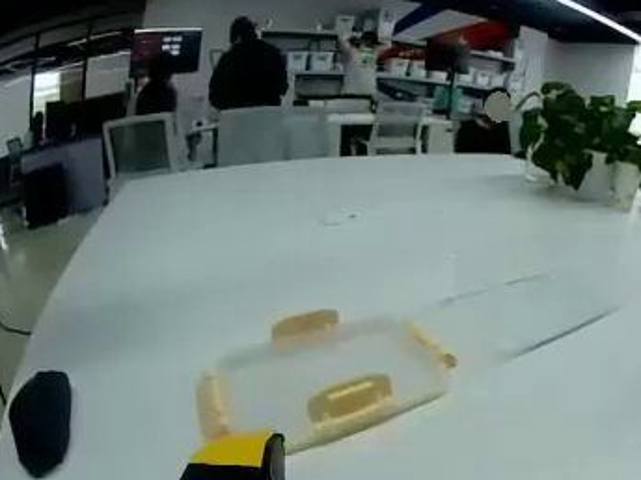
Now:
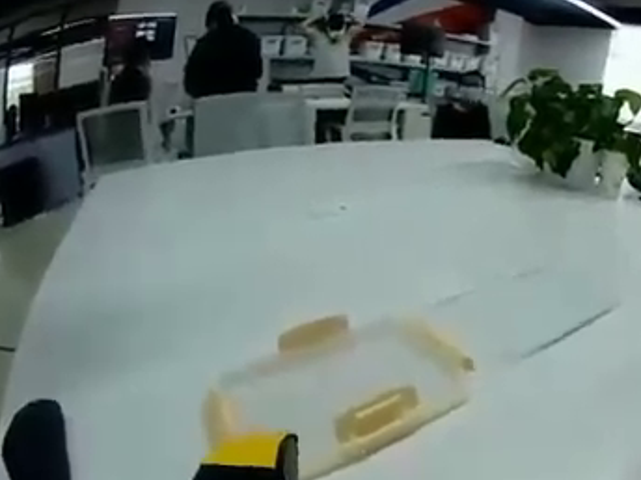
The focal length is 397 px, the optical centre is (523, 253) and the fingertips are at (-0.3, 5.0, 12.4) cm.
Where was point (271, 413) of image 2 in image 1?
[257, 400]
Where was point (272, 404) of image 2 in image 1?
[261, 390]
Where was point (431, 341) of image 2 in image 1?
[416, 339]
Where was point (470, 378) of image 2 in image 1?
[451, 374]
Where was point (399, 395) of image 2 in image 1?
[372, 382]
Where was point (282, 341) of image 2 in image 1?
[274, 331]
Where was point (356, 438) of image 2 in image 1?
[331, 418]
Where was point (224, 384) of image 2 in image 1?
[218, 368]
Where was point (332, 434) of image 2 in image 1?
[306, 414]
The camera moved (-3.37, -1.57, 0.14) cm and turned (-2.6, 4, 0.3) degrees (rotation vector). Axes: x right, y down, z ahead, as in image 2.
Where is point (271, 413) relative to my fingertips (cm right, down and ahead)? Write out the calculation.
Same point in image 1: (257, 400)
Lens distortion: too large to triangulate
Depth by eye ≈ 21.2 cm
Right of the camera ≈ -17.0 cm
Down from the camera ≈ 10.8 cm
From the fingertips = (right, down, depth) − fingertips = (-17.0, 10.8, 21.2) − (-0.3, 5.0, 12.4) = (-16.7, 5.8, 8.8) cm
Between the fingers? no
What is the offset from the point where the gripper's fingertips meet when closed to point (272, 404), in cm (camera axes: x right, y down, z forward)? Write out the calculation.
Same point in image 1: (261, 390)
Lens distortion: too large to triangulate
Depth by eye ≈ 21.8 cm
Right of the camera ≈ -17.2 cm
Down from the camera ≈ 10.4 cm
From the fingertips = (right, down, depth) − fingertips = (-17.2, 10.4, 21.8) − (-0.3, 5.0, 12.4) = (-16.9, 5.4, 9.4) cm
Between the fingers? no
